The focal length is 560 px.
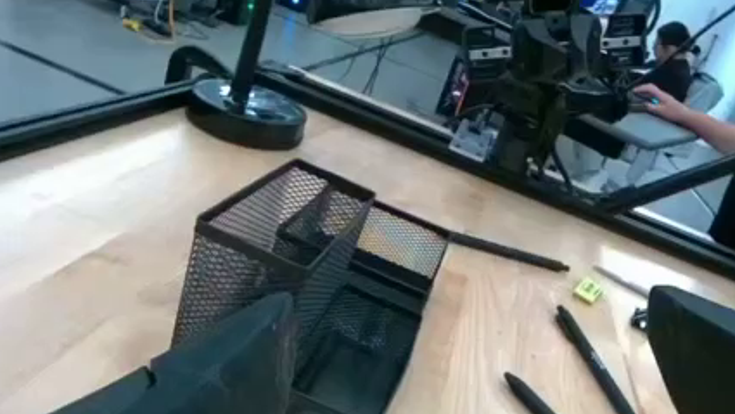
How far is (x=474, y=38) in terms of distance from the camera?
1.897 feet

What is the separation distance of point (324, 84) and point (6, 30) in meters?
3.01

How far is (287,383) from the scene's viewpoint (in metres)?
0.10

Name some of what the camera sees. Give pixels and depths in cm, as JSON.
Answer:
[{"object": "table", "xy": [535, 317], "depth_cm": 45.1}]

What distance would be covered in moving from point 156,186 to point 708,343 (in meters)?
0.43

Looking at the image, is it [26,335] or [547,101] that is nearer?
[26,335]

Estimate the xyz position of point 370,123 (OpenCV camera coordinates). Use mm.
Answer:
(6, -111, 754)

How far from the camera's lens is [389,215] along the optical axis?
1.399 ft

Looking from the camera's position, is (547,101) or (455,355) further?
(547,101)

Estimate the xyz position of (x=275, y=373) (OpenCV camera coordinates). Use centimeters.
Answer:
(-1.5, 2.8, 9.5)

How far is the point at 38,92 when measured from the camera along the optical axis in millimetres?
2562

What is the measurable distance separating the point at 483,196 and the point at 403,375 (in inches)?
14.97

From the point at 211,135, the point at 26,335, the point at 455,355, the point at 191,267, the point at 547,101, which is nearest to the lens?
the point at 191,267

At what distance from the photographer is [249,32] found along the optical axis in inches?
24.22

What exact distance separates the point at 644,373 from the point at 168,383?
1.453ft

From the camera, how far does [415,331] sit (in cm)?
34.0

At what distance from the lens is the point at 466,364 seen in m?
0.37

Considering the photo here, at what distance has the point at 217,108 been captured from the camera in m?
0.57
